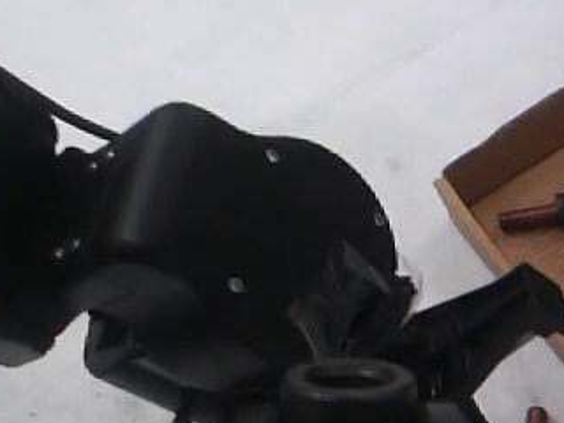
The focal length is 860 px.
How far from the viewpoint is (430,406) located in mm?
112

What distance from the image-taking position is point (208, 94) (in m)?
0.570

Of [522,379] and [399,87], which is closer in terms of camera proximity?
[522,379]

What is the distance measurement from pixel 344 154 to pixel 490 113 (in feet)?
0.294

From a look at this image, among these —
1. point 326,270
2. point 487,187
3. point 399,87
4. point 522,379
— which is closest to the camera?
point 326,270

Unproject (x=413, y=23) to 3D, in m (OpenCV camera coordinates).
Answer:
(0.084, -0.120, 0.548)

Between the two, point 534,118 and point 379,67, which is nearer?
point 534,118

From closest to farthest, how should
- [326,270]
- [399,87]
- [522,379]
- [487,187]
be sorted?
[326,270] → [522,379] → [487,187] → [399,87]

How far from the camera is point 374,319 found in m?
0.261

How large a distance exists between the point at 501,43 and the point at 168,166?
35.5 cm

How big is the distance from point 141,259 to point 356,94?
34.5 cm

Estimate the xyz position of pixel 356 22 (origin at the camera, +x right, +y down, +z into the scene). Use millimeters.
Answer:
(49, -124, 563)

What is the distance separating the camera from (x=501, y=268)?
0.404 m

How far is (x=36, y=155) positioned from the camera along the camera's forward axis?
24.0cm

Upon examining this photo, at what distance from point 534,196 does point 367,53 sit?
0.497ft

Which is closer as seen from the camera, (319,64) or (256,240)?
(256,240)

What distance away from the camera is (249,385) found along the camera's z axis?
24.6 cm

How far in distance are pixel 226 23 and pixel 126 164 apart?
1.284 ft

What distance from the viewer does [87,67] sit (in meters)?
0.615

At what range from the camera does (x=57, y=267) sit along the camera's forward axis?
0.750 ft

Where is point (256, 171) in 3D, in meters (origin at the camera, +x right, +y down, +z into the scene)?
(-0.007, -0.011, 0.232)

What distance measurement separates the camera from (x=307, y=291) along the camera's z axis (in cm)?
23.8
